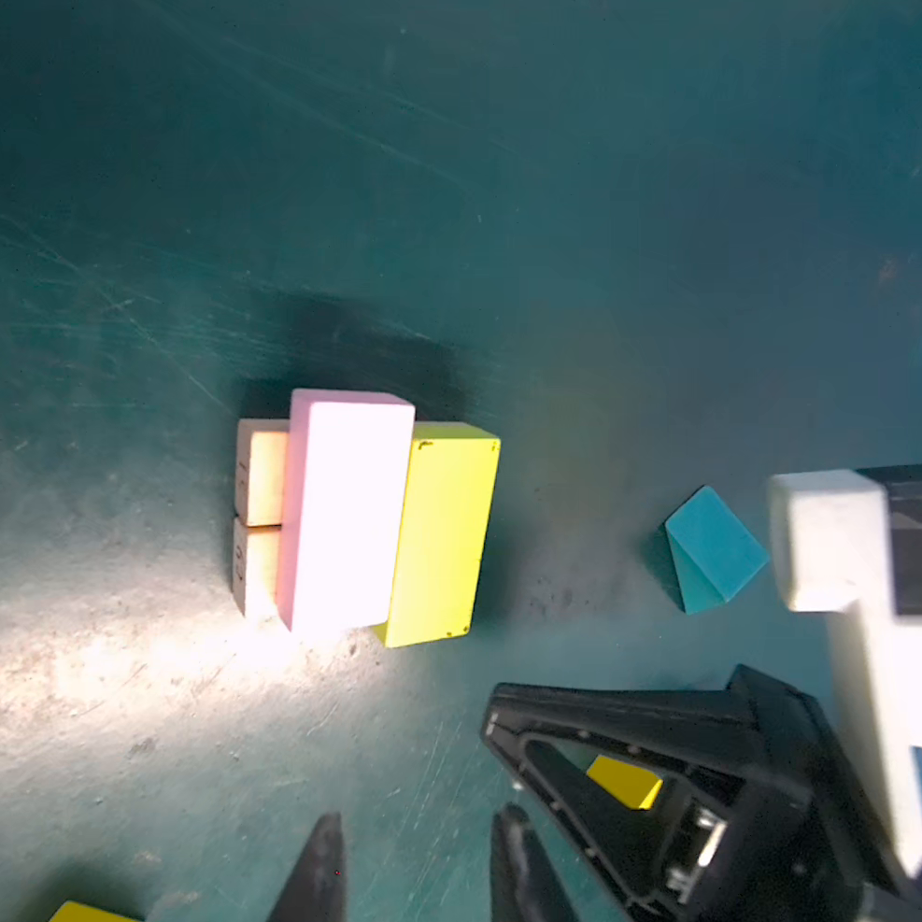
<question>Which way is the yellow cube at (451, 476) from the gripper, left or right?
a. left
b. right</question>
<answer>b</answer>
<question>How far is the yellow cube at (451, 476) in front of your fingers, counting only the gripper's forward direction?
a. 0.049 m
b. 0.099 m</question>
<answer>b</answer>
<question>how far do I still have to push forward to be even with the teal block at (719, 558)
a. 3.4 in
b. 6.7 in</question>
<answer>b</answer>
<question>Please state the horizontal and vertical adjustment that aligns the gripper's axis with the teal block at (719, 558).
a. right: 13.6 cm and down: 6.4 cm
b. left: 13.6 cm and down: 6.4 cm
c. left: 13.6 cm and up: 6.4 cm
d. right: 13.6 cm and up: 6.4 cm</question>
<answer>a</answer>
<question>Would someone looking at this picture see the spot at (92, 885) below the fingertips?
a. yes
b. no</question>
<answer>a</answer>
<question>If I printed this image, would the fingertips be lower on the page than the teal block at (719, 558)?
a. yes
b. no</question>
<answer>a</answer>
